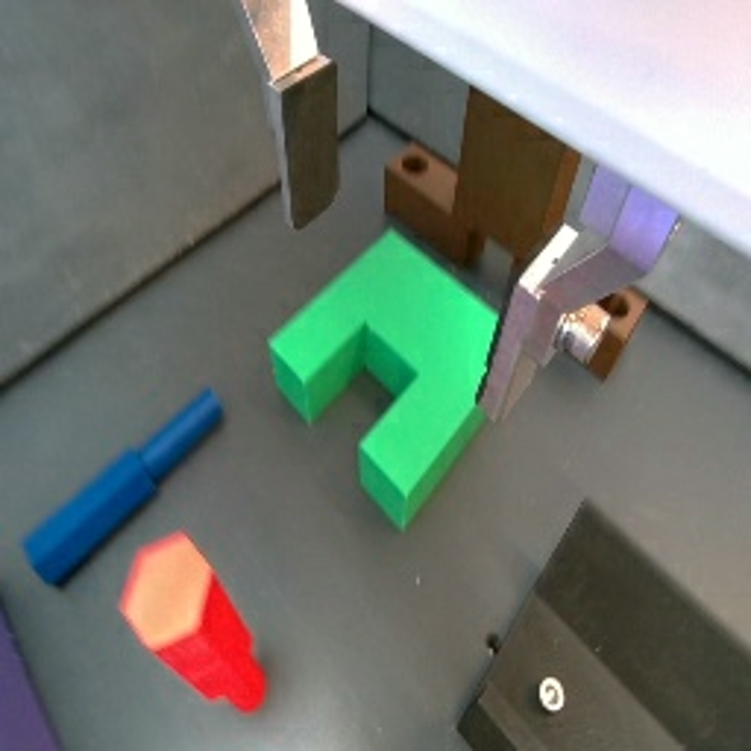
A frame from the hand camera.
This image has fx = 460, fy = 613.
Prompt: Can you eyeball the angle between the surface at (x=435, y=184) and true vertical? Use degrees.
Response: around 88°

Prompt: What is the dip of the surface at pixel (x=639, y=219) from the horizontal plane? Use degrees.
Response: around 81°

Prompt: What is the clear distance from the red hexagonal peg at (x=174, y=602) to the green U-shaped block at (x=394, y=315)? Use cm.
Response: around 7.6 cm

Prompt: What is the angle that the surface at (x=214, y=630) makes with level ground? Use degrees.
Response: around 90°

